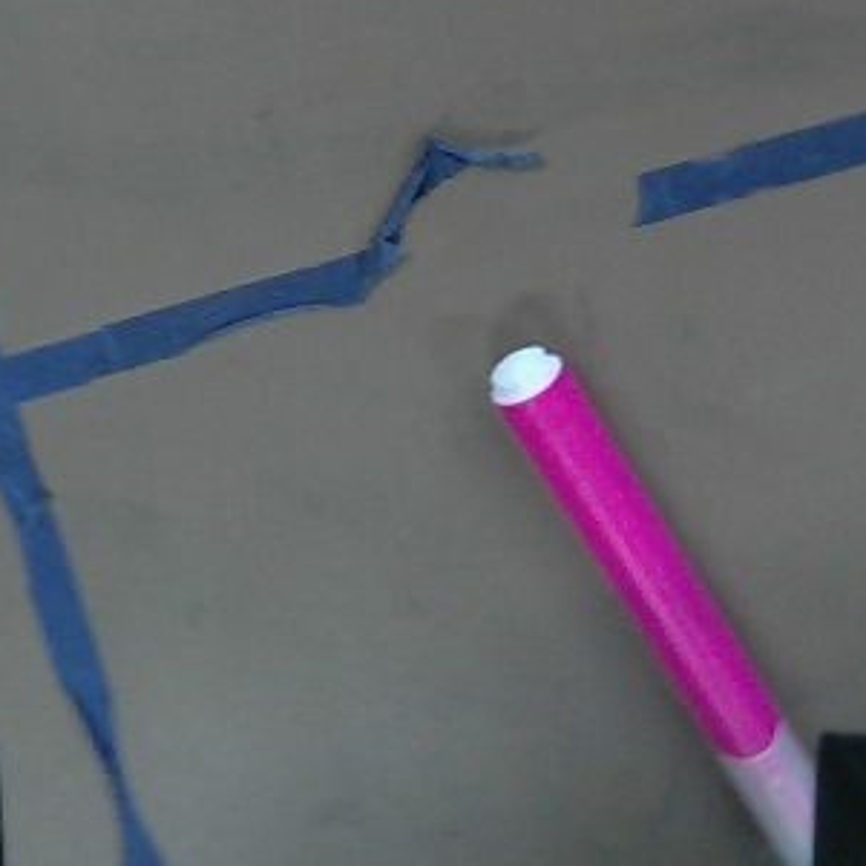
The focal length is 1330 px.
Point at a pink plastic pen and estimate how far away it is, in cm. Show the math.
Location: (548, 412)
Opposite edges: (643, 626), (706, 587)
Size in the image = sqrt((706 - 643)**2 + (626 - 587)**2) = 74 px
Actual size ~ 1.5 cm
Depth = focal length * actual size / size in the image = 1330 * 1.5 / 74 = 27.0 cm
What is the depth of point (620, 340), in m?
0.270
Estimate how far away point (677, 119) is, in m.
0.262
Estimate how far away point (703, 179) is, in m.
0.264
